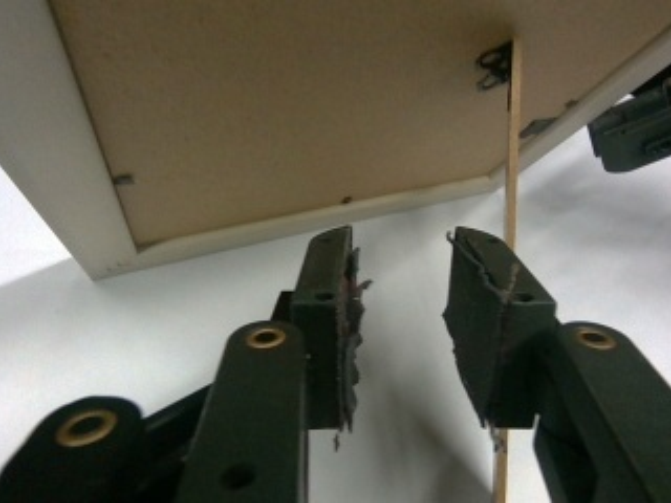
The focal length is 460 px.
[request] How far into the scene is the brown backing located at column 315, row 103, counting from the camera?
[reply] Close to 14.9 centimeters.
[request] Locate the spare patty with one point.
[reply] I don't see the spare patty anywhere in the frame.
